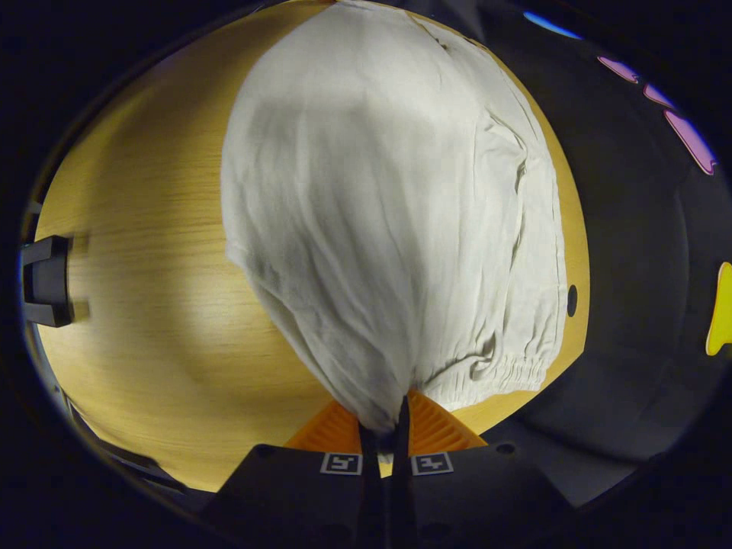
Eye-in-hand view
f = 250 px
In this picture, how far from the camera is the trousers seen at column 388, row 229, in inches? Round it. roughly 5 in
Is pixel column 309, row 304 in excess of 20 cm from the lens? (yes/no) no
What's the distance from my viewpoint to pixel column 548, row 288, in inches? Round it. roughly 9 in
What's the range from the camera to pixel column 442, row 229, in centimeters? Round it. roughly 15 cm
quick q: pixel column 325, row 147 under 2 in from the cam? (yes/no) no
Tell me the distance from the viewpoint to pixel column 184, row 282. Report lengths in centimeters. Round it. roughly 10 cm
